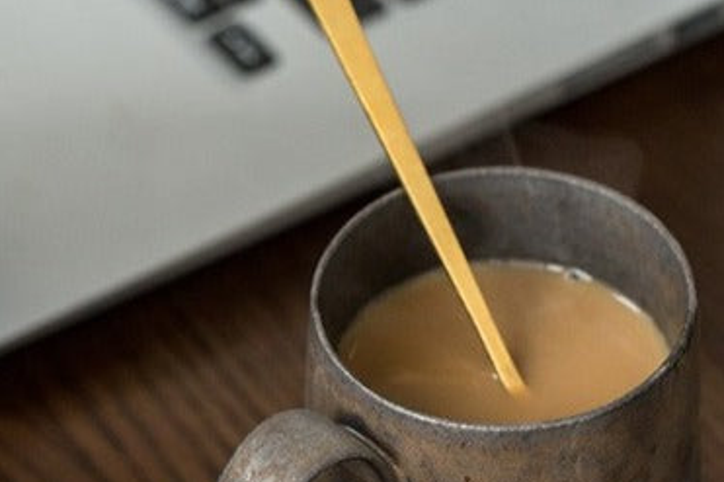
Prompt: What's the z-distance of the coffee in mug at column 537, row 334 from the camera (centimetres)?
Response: It's about 79.2 centimetres away.

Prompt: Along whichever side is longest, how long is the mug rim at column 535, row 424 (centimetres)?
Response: I make the mug rim at column 535, row 424 about 8.2 centimetres.

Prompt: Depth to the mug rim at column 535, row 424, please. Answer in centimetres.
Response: 72.6 centimetres.

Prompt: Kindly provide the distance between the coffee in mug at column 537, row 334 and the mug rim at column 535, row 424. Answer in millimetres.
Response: Just about 69 millimetres.

